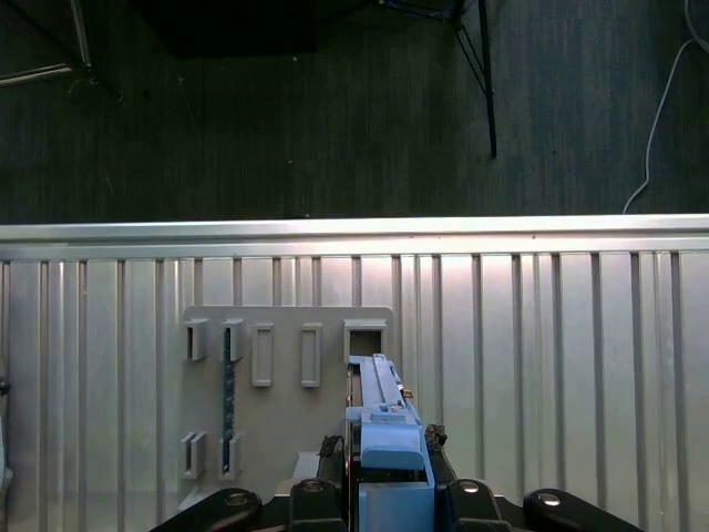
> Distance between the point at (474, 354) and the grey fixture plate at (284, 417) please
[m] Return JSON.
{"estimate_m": 0.20}
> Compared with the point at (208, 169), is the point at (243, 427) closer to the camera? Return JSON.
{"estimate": true}
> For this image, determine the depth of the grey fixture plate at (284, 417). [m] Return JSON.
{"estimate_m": 0.42}
